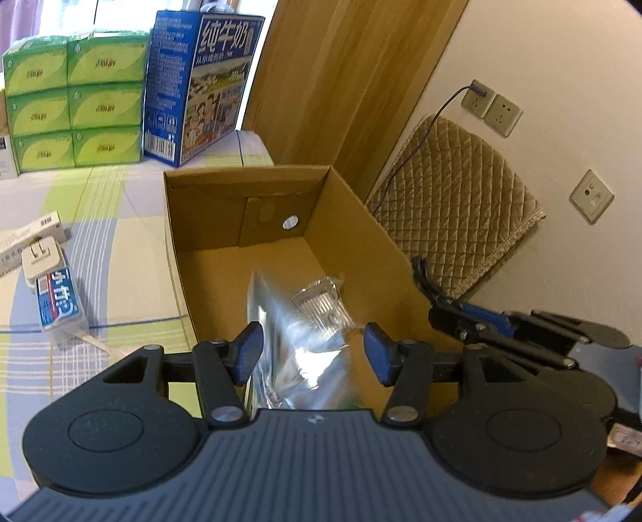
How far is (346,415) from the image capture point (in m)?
0.060

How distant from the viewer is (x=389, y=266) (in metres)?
0.318

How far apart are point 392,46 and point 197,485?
828 mm

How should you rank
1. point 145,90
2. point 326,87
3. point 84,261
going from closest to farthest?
point 84,261 < point 145,90 < point 326,87

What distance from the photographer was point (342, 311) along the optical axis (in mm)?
359

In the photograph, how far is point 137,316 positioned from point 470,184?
707 millimetres

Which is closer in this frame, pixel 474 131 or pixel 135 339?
pixel 135 339

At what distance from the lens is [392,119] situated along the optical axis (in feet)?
2.648

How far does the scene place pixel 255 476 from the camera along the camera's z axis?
1.66 inches

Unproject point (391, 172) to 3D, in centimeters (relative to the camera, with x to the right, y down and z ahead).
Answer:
(21.8, -24.1, 82.7)

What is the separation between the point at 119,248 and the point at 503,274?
2.600 feet

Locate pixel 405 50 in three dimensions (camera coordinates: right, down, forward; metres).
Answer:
(0.235, -0.536, 0.624)

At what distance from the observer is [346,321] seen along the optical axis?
1.170ft

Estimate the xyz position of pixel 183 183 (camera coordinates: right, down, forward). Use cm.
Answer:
(-13.9, -7.6, 28.9)

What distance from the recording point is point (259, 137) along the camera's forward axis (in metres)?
0.677

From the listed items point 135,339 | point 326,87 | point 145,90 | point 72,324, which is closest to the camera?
point 72,324

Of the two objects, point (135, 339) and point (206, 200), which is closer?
point (135, 339)

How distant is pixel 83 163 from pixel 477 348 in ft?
1.945

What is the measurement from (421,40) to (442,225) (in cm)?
50.5

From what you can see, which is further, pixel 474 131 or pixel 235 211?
pixel 474 131

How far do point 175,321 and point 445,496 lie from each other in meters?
0.329

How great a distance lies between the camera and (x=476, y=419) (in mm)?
53

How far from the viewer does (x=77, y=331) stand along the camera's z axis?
0.765 feet
